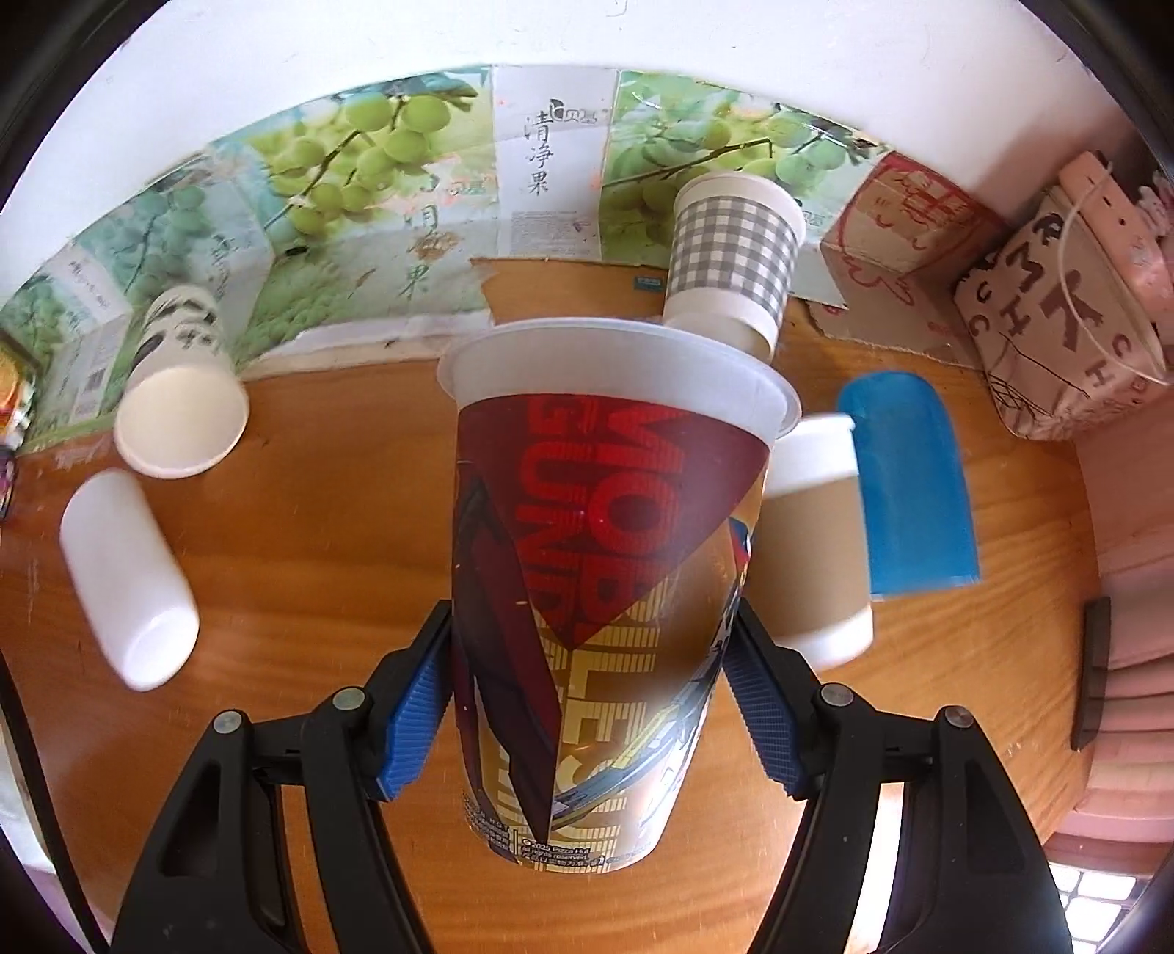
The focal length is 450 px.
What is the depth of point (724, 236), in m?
0.170
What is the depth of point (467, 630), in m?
0.086
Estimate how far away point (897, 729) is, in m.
0.065
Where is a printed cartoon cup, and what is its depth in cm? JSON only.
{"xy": [613, 448], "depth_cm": 7.4}
